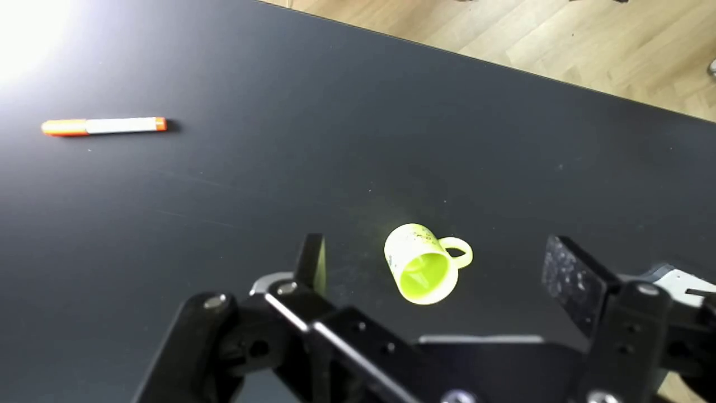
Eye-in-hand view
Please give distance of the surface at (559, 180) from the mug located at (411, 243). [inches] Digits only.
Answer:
11
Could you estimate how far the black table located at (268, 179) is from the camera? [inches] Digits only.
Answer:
23
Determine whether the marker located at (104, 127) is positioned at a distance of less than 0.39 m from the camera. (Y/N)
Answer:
N.
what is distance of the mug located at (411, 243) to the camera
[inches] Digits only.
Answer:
22
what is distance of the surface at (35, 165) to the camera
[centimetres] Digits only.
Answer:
53
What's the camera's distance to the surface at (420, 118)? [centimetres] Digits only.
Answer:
58
